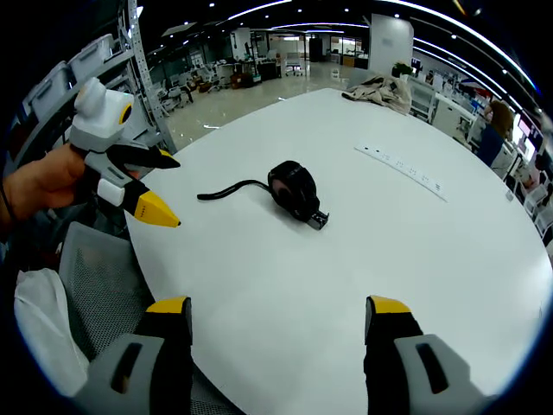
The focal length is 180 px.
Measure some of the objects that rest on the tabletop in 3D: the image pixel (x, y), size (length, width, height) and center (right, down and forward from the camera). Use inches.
1. black tape measure: [291, 186]; [8.8, 2.5, 3.3]; [-0.9, -0.9, 12.2] in

